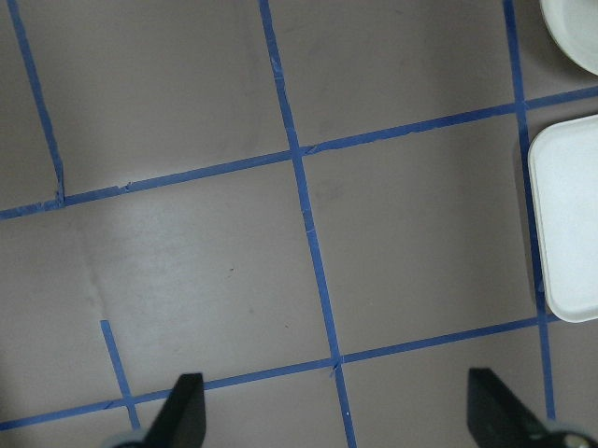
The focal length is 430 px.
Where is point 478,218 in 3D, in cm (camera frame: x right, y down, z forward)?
(19.2, -0.6, 47.0)

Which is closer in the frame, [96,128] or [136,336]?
[96,128]

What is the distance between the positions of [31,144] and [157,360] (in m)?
0.27

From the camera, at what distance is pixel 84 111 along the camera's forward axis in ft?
1.46

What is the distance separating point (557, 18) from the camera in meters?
0.43

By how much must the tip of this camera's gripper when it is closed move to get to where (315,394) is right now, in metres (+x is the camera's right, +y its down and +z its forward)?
(0.005, 0.141, 0.345)

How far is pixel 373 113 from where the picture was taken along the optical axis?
44.9 centimetres

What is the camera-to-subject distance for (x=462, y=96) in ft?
1.47

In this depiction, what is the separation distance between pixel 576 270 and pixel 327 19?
1.251 ft

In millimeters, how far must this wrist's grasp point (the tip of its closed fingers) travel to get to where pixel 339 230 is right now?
316

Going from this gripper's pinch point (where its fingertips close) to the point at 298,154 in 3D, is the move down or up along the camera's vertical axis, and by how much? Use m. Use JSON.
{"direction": "up", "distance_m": 0.131}

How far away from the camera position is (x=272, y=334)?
491 millimetres

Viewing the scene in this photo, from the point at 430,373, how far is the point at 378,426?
0.289ft

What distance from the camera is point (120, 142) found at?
450mm

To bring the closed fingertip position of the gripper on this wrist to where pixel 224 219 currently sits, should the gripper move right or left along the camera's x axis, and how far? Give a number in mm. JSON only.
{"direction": "left", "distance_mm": 94}

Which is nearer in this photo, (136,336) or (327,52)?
(327,52)

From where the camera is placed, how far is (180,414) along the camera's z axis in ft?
0.39

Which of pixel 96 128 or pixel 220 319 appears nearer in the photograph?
pixel 96 128

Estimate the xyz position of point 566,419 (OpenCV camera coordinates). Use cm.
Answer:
(31.8, 23.5, 51.7)

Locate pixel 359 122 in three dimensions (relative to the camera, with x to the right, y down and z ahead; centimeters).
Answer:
(6.0, -10.5, 45.0)

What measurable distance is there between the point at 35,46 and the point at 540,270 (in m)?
0.58

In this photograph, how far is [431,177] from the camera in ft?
1.51

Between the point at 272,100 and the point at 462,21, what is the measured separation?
205 millimetres

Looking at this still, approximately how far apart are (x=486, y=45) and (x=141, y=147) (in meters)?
0.37

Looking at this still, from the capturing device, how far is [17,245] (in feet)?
1.53
